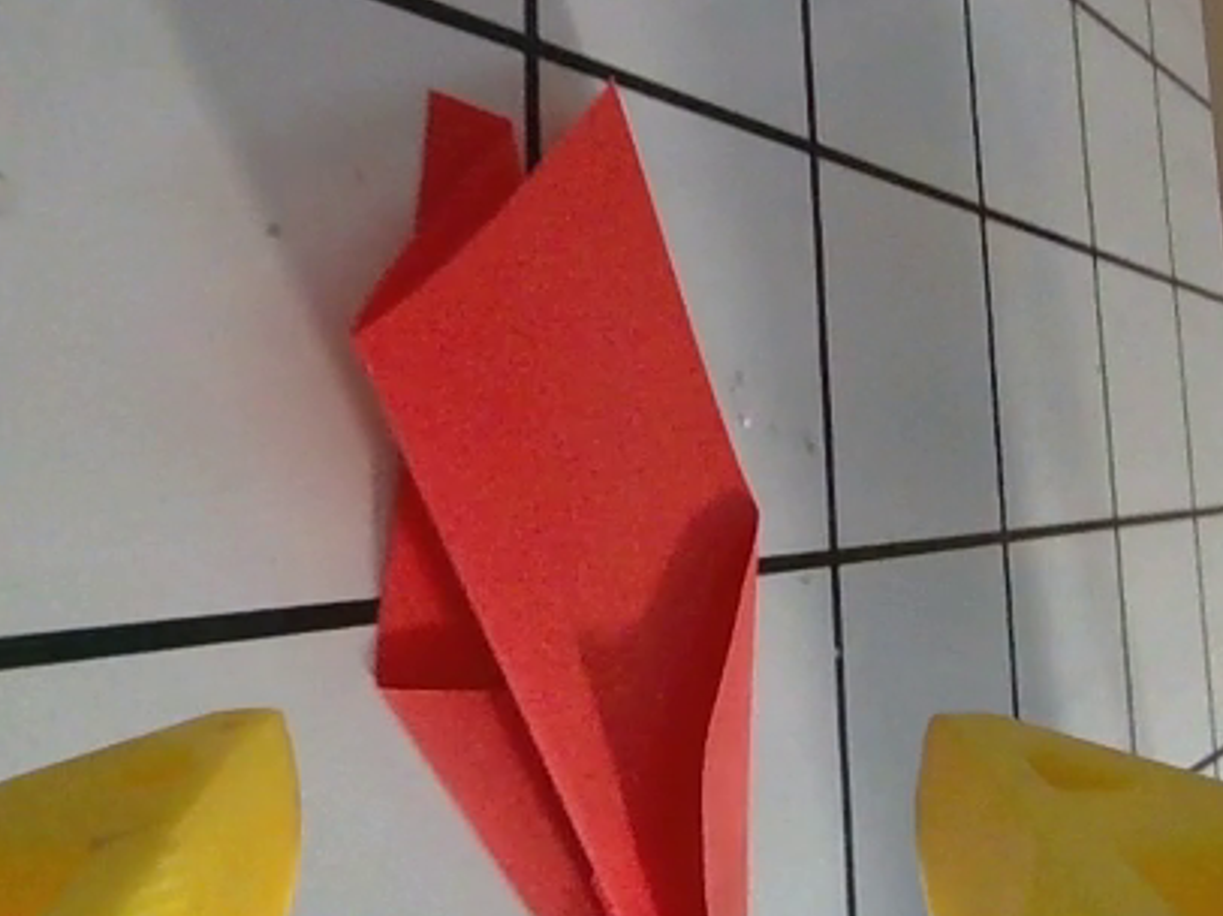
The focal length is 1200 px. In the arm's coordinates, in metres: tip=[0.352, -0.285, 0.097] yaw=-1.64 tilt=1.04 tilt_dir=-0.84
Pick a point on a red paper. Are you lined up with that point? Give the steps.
Red paper: pixel (573, 540)
Spot straight below the gripper: (78, 699)
Gap right in the image ≈ 0.088 m
Gap up in the image ≈ 0.022 m
Image right, in the arm's axes = (cos(yaw), sin(yaw)) = (cos(-1.64), sin(-1.64)) = (-0.069, -0.998)
Image up, in the arm's axes = (-sin(yaw), cos(yaw)) = (0.998, -0.069)
Move = gap right × image right + gap up × image up = 0.088 × (-0.069, -0.998) + 0.022 × (0.998, -0.069) = (0.016, -0.089) m
Target = tip + move = (0.352, -0.285) + (0.016, -0.089) = (0.368, -0.374) m
Distance to move = √(0.016² + (-0.089)²) = 0.090 m
Lined up (within 0.02 m)? 0.090 ≥ 0.02, so no
